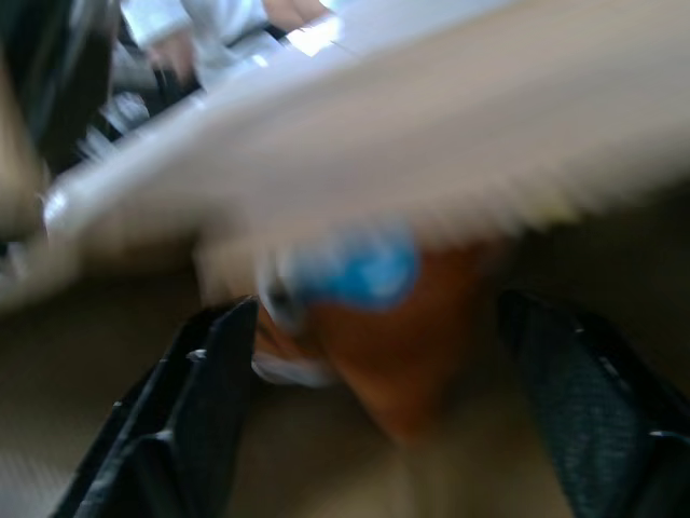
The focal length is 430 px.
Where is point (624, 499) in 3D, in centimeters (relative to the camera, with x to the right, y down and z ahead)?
(4.4, 3.7, 6.4)

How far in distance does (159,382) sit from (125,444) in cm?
1.0

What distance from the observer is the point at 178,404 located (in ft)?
0.211

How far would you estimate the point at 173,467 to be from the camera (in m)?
0.064

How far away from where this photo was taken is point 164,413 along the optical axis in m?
0.063

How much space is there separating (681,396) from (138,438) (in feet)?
0.265

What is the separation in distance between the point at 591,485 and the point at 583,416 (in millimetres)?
11

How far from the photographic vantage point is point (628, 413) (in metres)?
0.062

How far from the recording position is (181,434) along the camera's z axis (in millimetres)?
64

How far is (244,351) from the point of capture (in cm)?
9.4

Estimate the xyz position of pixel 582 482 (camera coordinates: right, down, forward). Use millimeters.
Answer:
(42, 38, 72)

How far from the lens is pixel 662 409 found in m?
0.061

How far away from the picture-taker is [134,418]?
63 millimetres

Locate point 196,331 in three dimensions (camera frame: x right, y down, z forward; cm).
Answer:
(-2.6, 1.3, 7.8)

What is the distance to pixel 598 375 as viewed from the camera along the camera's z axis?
6.7cm
